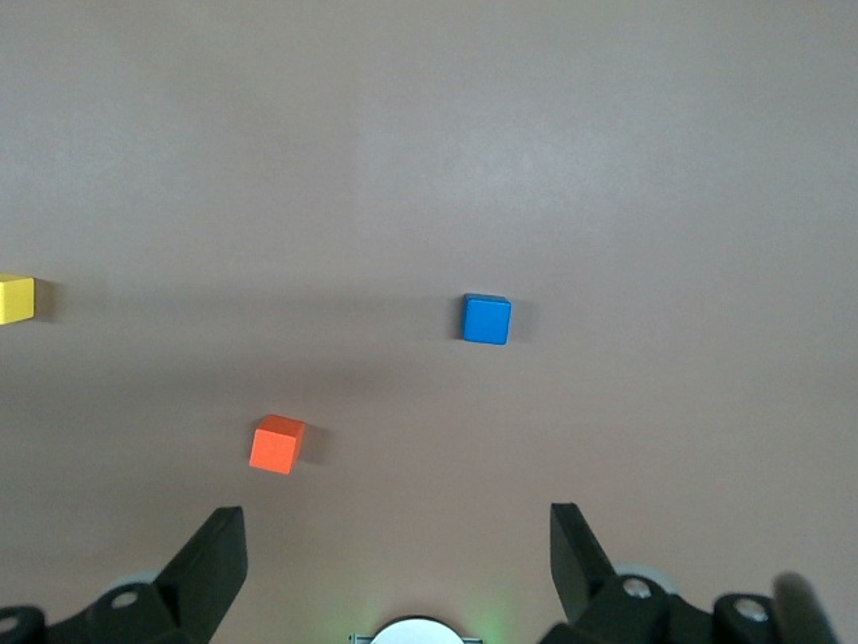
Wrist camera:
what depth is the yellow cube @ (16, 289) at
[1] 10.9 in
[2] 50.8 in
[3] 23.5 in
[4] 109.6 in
3
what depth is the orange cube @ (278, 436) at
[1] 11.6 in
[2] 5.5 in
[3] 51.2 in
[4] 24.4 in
4
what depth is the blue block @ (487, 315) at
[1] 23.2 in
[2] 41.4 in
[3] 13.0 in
1
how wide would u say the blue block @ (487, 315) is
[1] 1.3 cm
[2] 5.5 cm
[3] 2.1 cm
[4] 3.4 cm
2
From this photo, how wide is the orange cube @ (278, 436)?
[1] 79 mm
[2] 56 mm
2
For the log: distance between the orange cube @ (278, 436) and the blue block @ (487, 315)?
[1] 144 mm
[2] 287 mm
2
